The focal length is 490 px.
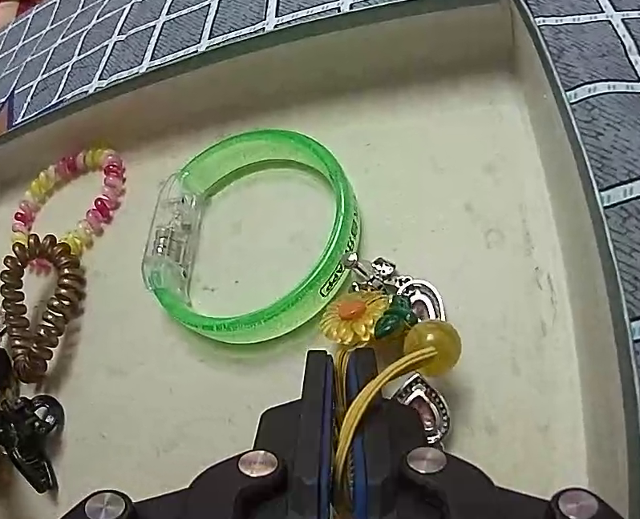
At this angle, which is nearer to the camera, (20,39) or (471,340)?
(471,340)

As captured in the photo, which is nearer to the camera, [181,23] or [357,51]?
[357,51]

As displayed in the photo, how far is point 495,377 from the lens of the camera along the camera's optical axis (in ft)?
0.41

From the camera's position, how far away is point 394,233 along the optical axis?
0.15 metres

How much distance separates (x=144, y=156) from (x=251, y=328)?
11.1 centimetres

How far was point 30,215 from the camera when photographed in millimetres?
220

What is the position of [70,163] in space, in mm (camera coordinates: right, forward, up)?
(-125, 220, 47)

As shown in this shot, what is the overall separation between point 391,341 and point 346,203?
0.145 ft

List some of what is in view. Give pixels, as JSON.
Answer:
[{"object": "green bangle", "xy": [260, 241]}, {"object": "yellow elastic hair tie", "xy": [433, 346]}]

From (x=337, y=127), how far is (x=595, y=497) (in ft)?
0.49

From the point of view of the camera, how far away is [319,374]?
109mm

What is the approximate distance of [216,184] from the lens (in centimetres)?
17.9

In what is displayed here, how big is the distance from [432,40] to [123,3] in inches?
10.33

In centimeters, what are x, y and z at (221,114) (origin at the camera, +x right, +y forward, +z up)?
(-4.0, 19.2, 5.9)

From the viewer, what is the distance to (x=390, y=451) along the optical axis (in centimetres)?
8.6

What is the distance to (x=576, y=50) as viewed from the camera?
0.16 m

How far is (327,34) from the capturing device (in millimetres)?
161

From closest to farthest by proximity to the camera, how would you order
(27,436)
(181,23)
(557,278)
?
(557,278)
(27,436)
(181,23)
